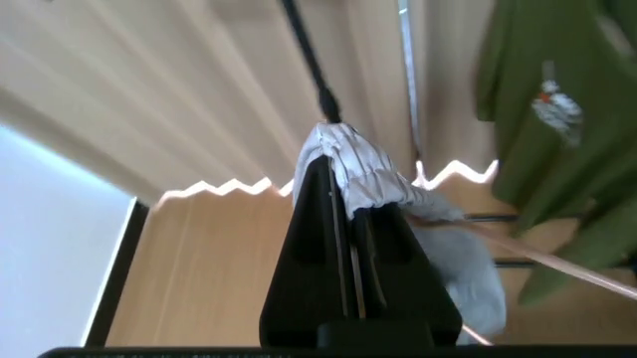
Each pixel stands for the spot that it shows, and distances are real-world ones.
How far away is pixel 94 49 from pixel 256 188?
81.7 cm

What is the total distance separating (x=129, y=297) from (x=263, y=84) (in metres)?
1.261

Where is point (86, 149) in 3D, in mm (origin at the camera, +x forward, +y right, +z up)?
(1281, -930, 123)

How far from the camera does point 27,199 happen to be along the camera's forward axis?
119.3 centimetres

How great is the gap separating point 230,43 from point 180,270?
110.7cm

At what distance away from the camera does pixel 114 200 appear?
153.6 centimetres

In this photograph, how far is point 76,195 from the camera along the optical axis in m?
1.366

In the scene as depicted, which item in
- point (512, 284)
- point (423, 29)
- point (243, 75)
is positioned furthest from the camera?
point (512, 284)

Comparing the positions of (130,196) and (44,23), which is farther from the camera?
(130,196)

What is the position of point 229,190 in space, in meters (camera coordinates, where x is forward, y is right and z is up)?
(1.518, -0.414, -0.048)

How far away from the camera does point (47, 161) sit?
1.264m

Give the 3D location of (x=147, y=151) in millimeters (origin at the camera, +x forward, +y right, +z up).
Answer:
(1231, -652, 110)

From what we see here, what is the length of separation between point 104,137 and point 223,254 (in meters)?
0.652

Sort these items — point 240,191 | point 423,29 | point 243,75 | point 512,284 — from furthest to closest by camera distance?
point 240,191, point 512,284, point 243,75, point 423,29

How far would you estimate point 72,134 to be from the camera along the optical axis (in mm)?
1179

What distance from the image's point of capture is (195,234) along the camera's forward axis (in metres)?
1.506

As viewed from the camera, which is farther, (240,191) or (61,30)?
(240,191)

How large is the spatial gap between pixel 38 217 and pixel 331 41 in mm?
1311

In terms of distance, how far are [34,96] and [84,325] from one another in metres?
0.972

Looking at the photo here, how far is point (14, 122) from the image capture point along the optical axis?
1146 mm

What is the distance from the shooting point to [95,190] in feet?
4.764

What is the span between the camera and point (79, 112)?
1.036 meters

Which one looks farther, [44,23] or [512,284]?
[512,284]
